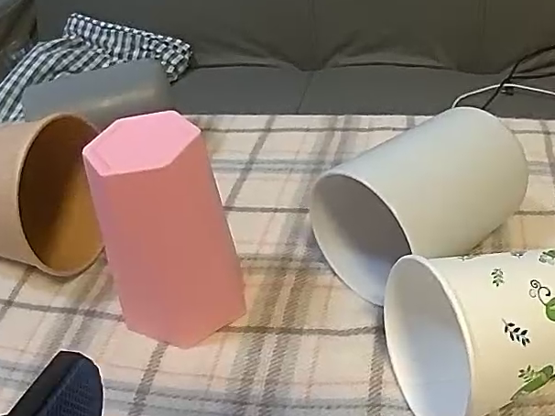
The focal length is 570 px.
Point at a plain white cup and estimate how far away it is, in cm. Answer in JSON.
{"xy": [438, 186], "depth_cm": 25.1}
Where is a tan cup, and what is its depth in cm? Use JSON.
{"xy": [10, 194], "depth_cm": 24.7}
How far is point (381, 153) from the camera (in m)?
0.262
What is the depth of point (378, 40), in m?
0.950
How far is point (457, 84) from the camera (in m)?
0.900
